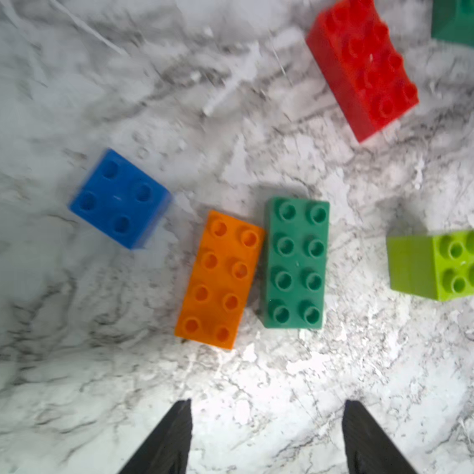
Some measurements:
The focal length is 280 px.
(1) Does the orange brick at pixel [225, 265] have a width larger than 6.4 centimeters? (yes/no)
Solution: no
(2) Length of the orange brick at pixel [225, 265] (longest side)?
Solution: roughly 6.0 centimeters
